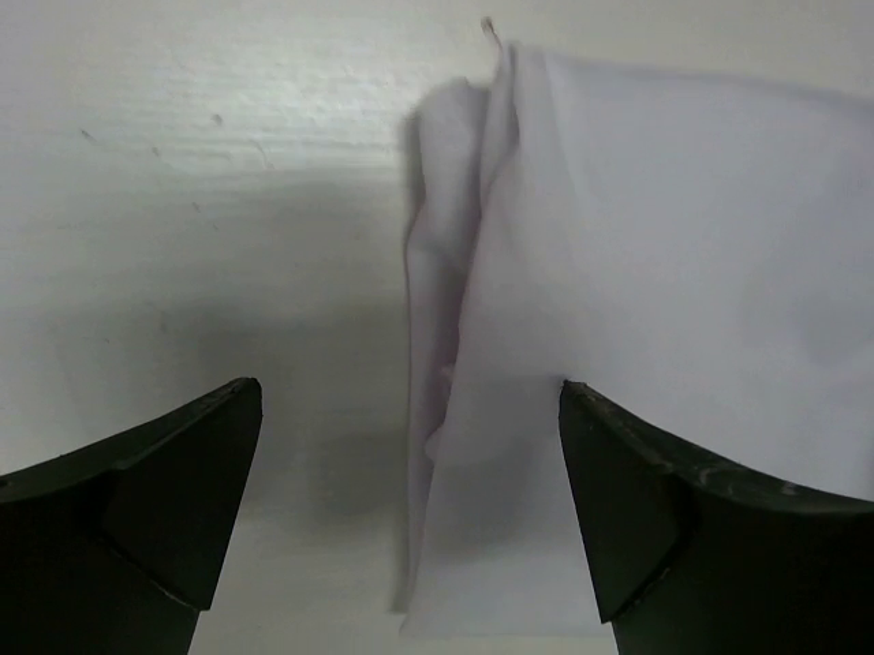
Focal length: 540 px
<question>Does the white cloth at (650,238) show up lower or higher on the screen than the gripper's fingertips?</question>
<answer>Higher</answer>
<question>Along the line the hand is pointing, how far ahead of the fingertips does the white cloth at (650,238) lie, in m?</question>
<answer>0.059 m</answer>
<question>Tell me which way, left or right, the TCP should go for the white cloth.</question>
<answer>Right</answer>
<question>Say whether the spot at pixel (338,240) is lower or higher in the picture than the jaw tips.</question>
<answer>Higher</answer>
